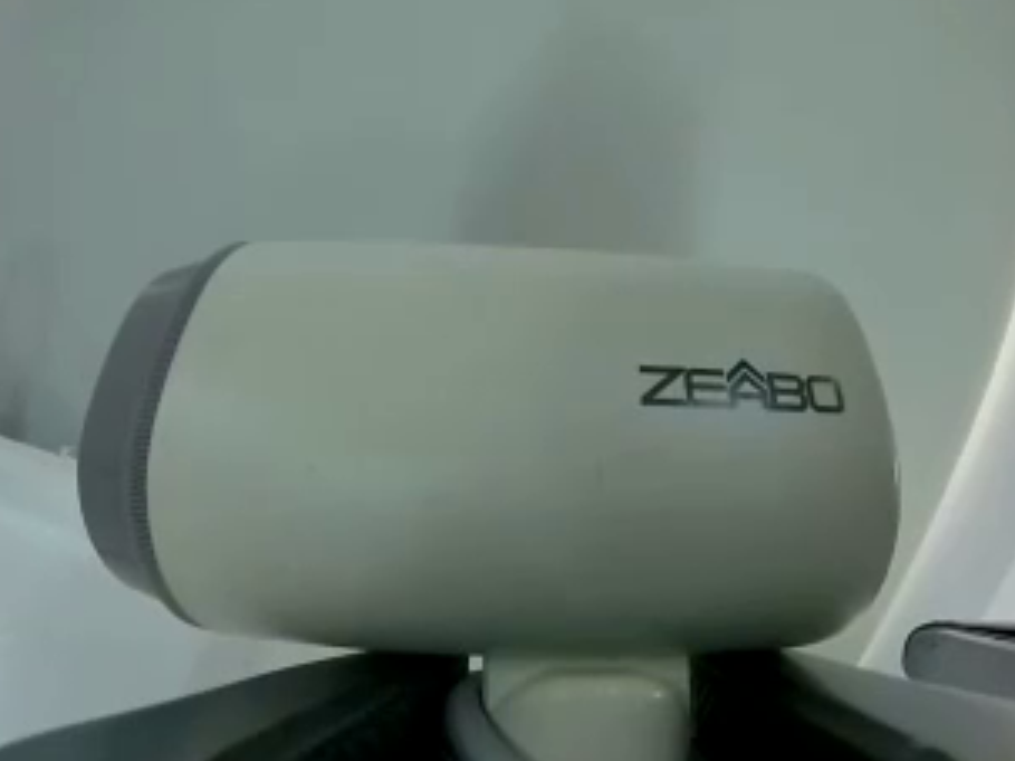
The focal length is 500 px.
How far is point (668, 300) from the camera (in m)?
0.07
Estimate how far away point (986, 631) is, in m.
0.14
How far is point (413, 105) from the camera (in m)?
0.38
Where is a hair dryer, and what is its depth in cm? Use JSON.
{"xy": [500, 447], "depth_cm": 6.0}
